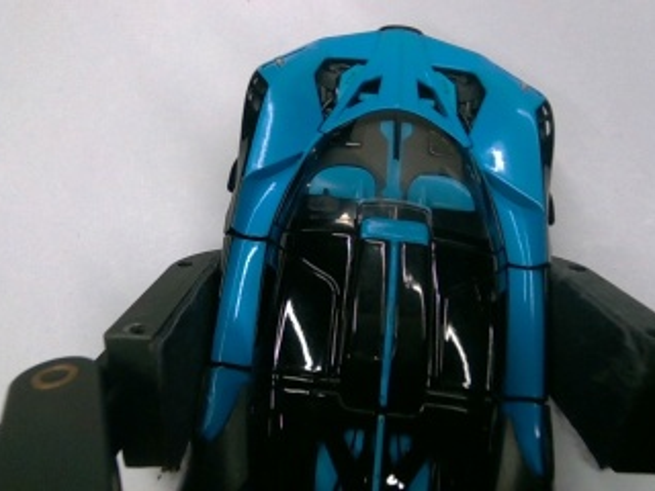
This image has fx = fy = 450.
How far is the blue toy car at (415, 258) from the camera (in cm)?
7.9
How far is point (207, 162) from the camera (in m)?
0.119
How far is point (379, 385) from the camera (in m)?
0.073
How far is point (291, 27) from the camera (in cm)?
13.1
